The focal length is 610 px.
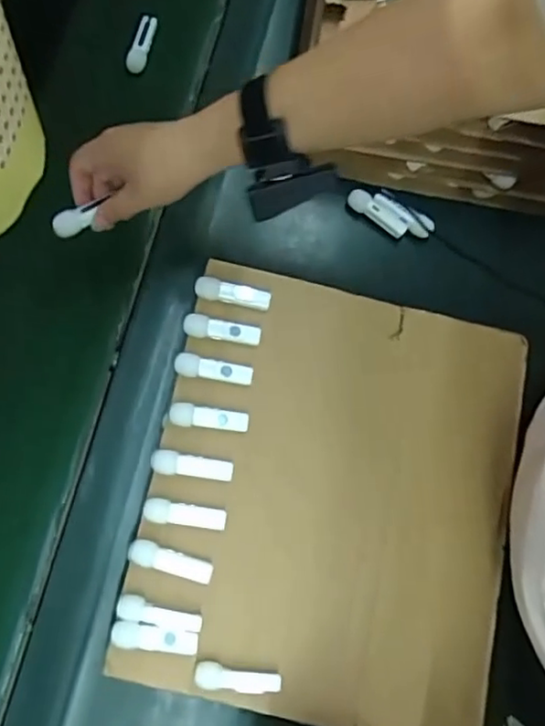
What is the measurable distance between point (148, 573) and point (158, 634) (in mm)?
45

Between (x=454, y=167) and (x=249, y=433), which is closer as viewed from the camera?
(x=249, y=433)

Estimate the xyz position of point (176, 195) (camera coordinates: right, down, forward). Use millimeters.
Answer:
(-75, -130, 469)

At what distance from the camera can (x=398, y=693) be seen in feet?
1.614

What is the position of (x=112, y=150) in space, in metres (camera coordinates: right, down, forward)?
(-0.123, -0.164, 0.461)

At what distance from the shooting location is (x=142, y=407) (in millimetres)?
544

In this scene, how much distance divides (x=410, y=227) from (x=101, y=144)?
12.12 inches

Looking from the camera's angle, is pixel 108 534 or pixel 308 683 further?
pixel 108 534

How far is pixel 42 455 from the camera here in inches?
22.39

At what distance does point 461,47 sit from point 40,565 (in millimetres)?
504

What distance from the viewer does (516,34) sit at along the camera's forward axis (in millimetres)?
346

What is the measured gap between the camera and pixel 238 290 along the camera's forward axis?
532 millimetres

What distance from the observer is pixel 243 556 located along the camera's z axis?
493 millimetres

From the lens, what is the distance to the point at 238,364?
52.0 centimetres

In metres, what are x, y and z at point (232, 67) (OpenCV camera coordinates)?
(-0.046, -0.334, 0.684)

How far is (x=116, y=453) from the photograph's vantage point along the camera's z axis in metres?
0.538

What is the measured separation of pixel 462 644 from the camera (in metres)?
0.511

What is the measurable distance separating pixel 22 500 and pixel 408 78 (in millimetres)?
477

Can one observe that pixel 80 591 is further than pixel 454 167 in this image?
No

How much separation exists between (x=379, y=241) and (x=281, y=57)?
0.270 metres

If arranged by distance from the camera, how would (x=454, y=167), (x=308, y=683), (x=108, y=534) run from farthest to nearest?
(x=454, y=167), (x=108, y=534), (x=308, y=683)

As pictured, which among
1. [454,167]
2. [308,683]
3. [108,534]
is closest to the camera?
[308,683]

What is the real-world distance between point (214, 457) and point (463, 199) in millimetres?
365
